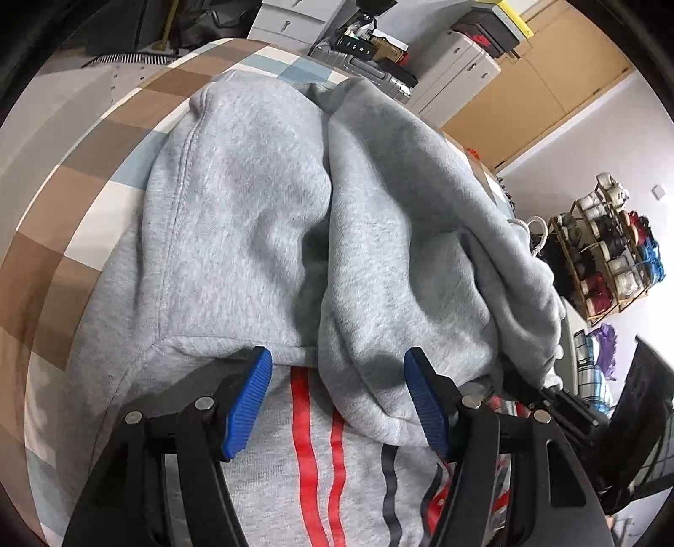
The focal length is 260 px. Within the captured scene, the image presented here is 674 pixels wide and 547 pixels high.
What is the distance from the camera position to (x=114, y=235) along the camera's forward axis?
0.12m

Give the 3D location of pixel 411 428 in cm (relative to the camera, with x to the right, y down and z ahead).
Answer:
(4.1, 7.6, 12.1)

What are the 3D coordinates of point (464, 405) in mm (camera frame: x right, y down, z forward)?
(41, 38, 69)

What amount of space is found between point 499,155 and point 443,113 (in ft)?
3.13

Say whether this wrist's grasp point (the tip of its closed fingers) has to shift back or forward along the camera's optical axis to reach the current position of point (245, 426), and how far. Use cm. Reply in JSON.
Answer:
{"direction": "back", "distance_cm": 5.4}

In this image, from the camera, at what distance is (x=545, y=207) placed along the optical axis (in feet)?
4.62

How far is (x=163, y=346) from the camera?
3.80 inches

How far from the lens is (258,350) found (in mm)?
106

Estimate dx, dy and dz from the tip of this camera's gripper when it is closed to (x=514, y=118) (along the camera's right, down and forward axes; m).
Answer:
(1.381, -1.329, 1.179)

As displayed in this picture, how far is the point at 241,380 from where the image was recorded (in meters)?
0.09

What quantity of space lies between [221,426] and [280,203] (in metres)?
0.11

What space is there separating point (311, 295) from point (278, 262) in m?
0.03

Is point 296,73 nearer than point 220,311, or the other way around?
point 220,311

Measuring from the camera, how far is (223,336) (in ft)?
0.37

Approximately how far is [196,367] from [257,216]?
8.4 cm

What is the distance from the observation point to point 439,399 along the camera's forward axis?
0.07 metres

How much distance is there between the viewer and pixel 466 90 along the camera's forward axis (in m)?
0.95

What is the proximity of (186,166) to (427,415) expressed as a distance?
0.16 m

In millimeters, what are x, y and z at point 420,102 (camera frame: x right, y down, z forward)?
(469, -1018, 1102)

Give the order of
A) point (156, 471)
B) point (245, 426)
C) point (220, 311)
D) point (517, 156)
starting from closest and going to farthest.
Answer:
point (156, 471) < point (245, 426) < point (220, 311) < point (517, 156)

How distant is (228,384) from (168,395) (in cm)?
4.8

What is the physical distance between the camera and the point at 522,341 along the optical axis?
135mm

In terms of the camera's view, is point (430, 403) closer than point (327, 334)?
Yes

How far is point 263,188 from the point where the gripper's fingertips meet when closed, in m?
0.10

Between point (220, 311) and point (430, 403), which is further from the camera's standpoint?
point (220, 311)

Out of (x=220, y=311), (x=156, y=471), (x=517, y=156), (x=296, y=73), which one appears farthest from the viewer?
(x=517, y=156)

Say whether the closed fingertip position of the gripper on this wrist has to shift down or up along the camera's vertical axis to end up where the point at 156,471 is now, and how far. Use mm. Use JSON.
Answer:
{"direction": "down", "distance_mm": 19}
